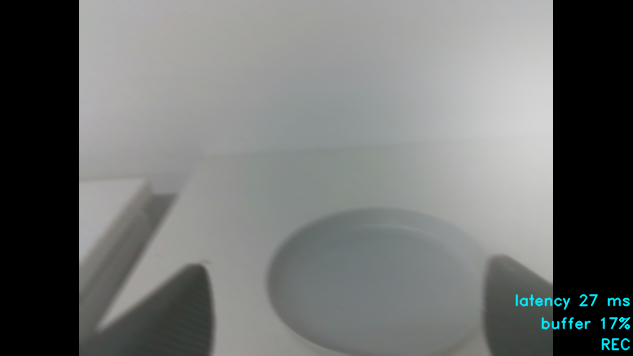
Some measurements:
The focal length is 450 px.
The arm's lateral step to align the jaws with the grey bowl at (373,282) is 2.9 cm to the right.
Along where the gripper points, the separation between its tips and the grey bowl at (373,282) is 21.4 cm.
